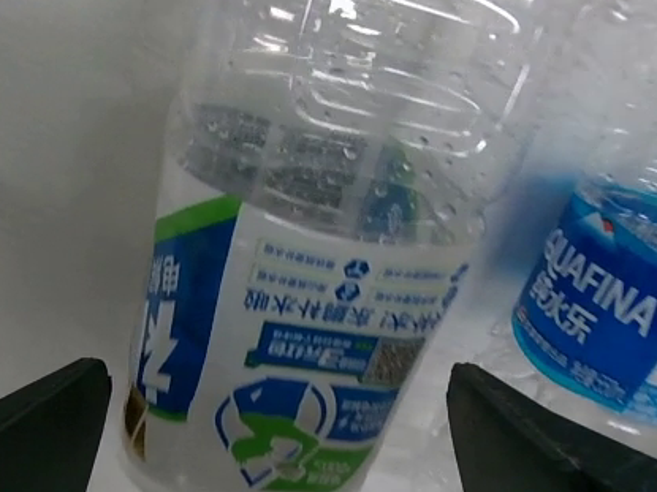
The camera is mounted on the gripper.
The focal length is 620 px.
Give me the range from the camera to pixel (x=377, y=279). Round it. 4 in or so.
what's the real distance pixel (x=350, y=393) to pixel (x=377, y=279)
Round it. Roughly 1 in in a straight line.
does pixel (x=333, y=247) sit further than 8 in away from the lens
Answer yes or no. No.
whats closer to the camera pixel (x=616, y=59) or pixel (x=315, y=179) I'd say pixel (x=315, y=179).
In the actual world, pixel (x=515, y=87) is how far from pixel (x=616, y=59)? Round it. Somewhere around 1 in.
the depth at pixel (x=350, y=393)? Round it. The camera is 5 in from pixel (x=350, y=393).
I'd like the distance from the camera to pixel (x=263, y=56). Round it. Roughly 6 in.
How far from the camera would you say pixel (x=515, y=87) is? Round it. I'd estimate 7 in.
